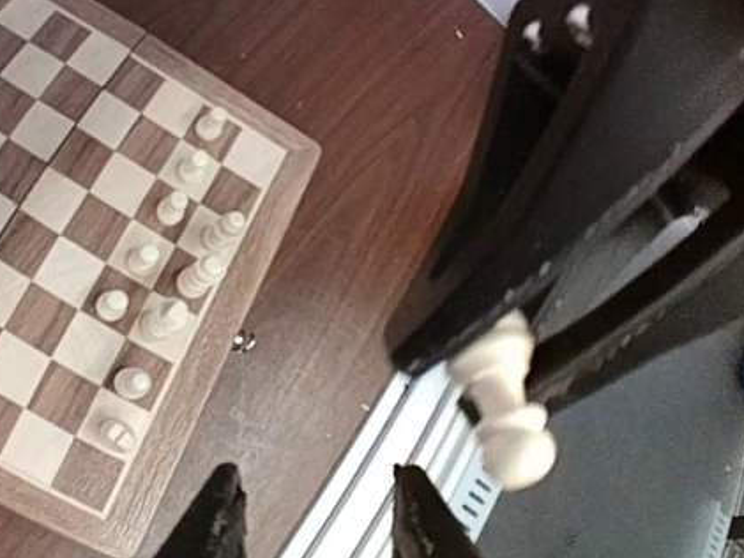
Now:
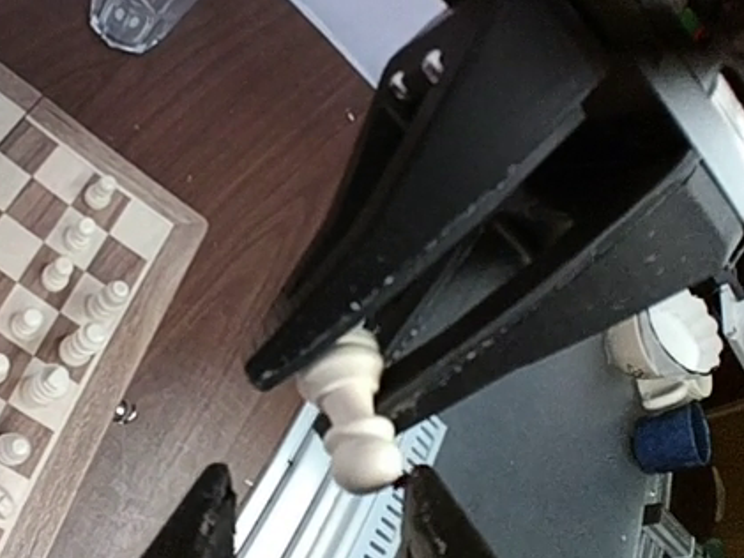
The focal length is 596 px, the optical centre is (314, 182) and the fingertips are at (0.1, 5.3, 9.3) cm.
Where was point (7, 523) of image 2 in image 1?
[128, 456]
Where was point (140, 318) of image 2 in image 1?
[256, 247]
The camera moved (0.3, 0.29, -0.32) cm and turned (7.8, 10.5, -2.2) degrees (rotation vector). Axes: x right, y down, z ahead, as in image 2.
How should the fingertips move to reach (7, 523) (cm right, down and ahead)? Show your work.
Match in image 1: (128, 456)
Lens distortion: too large to triangulate
Depth by eye ≈ 23.8 cm
Right of the camera ≈ -15.4 cm
Down from the camera ≈ 17.1 cm
From the fingertips = (right, down, depth) − fingertips = (-15.4, 17.1, 23.8) − (0.1, 5.3, 9.3) = (-15.5, 11.8, 14.5) cm
Between the fingers? no
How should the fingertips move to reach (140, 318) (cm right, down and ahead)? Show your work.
Match in image 1: (256, 247)
Lens distortion: too large to triangulate
Depth by eye ≈ 33.9 cm
Right of the camera ≈ -10.4 cm
Down from the camera ≈ 8.1 cm
From the fingertips = (right, down, depth) − fingertips = (-10.4, 8.1, 33.9) − (0.1, 5.3, 9.3) = (-10.5, 2.8, 24.6) cm
Between the fingers? no
